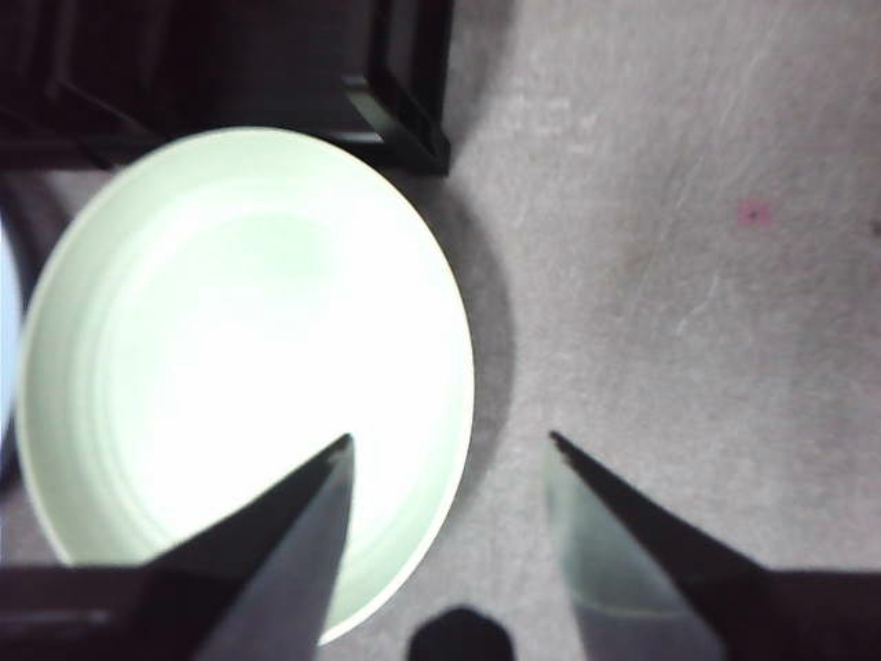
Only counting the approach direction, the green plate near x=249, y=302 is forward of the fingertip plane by 136 mm.
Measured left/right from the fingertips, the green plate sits 85 mm to the left.
